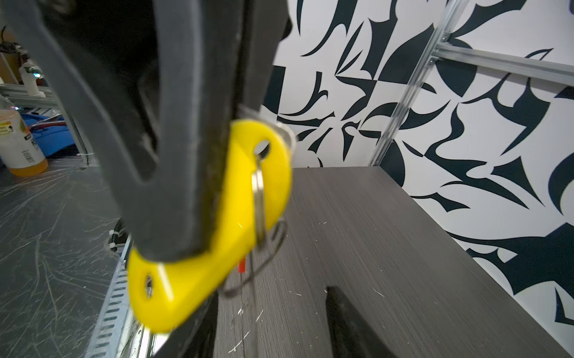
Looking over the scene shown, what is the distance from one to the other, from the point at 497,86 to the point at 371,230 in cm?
47.1

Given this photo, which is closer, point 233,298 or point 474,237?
point 233,298

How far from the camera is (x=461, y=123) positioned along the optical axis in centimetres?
59.2

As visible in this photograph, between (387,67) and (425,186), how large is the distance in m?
0.40

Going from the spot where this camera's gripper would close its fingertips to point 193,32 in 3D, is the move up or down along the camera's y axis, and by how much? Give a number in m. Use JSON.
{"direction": "up", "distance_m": 0.076}

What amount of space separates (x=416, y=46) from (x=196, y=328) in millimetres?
879

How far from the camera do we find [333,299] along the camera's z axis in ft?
0.27

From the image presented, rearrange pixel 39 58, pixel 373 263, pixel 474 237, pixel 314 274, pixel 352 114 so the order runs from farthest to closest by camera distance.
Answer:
pixel 352 114 > pixel 474 237 > pixel 373 263 > pixel 314 274 > pixel 39 58

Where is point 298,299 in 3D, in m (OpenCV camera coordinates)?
(0.048, 0.213, 0.385)

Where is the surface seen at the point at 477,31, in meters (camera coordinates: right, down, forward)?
(0.558, -0.384, 0.551)

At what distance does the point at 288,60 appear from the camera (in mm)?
581

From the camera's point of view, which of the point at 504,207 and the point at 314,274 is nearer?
the point at 314,274

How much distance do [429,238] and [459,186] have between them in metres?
0.18

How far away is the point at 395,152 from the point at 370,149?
0.307 feet

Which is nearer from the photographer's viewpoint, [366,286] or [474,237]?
[366,286]

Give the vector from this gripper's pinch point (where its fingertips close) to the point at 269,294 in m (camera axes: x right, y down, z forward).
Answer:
(-0.007, 0.152, 0.290)

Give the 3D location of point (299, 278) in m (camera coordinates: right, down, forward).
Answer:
(0.053, 0.190, 0.417)

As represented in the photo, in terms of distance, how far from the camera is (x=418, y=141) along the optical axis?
71.4 cm

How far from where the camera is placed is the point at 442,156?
641mm

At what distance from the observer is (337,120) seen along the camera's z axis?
0.74 meters

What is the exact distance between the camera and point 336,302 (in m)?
0.08

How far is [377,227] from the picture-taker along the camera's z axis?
567 mm

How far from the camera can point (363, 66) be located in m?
0.64

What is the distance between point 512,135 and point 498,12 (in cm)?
29.9

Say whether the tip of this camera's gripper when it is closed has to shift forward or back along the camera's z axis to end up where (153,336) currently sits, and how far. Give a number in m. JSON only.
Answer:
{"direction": "forward", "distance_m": 0.213}

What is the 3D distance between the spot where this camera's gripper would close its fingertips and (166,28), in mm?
98

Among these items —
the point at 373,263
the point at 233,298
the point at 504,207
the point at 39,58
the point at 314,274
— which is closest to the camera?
the point at 39,58
